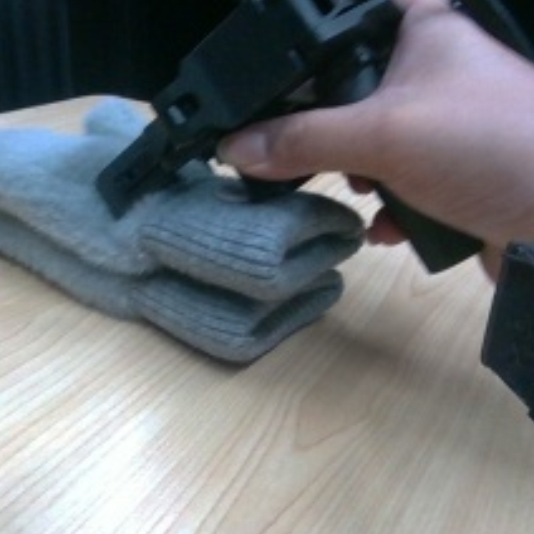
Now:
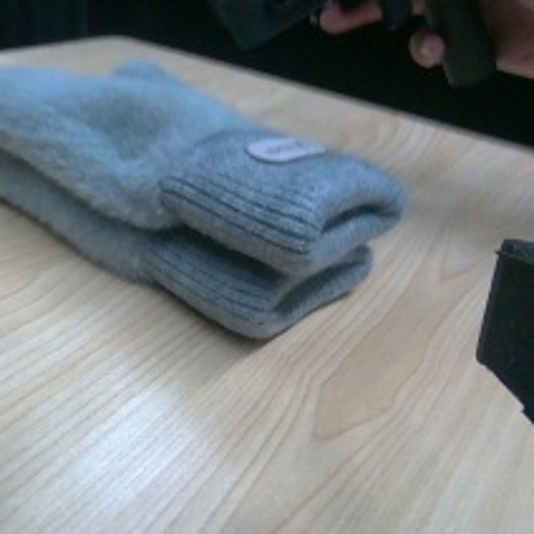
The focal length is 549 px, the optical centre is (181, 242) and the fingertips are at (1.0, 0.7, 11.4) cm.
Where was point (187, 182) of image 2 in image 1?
[162, 227]
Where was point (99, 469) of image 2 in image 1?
[98, 488]
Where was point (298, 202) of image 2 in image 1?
[260, 233]
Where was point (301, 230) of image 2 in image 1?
[264, 257]
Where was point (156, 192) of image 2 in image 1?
[136, 238]
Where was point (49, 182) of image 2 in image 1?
[40, 235]
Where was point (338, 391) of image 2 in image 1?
[317, 405]
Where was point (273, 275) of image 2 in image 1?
[247, 303]
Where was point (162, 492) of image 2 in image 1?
[157, 504]
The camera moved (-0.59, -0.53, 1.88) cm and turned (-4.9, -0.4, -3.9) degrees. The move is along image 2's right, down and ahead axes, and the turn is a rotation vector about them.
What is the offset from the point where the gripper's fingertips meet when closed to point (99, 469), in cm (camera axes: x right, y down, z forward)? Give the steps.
Match in image 1: (98, 488)
Lens distortion: small
Corrected for the turn = (98, 488) rotated by (4.9, 0.4, 3.9) degrees = (90, 428)
Disparity in y = 428 - 469 = -41 px
Pixels from centre = 428 - 242 = 186 px
Depth = (focal length · move down - pixels from centre · move ahead) / disparity = (549 · (-0.53) - 186 · 1.88) / (-41) = (-290.97 - 349.68) / (-41) = -640.65 / (-41) = 15.6 cm
Right of the camera = (x - centre x) · depth / focal length = (99 - 181) · 15.6 / 549 = -2.3 cm
Down from the camera = (y - centre y) · depth / focal length = (469 - 242) · 15.6 / 549 = 6.5 cm
Offset = (right, down, depth) - fingertips = (-2.3, 6.5, 15.6) - (1.0, 0.7, 11.4) = (-3.3, 5.8, 4.2) cm
Would the fingertips close on that exact spot? no
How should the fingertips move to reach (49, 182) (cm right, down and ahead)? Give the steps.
Match in image 1: (40, 235)
Lens distortion: small
Corrected for the turn = (40, 235) rotated by (4.9, 0.4, 3.9) degrees = (46, 178)
Disparity in y = 178 - 182 = -4 px, too small to triangulate
Depth ≈ 26.1 cm
Right of the camera = (x - centre x) · depth / focal length = (49 - 181) · 26.1 / 549 = -6.3 cm
Down from the camera = (y - centre y) · depth / focal length = (182 - 242) · 26.1 / 549 = -2.9 cm
Offset = (right, down, depth) - fingertips = (-6.3, -2.9, 26.1) - (1.0, 0.7, 11.4) = (-7.3, -3.6, 14.7) cm
Would the fingertips close on that exact spot? no
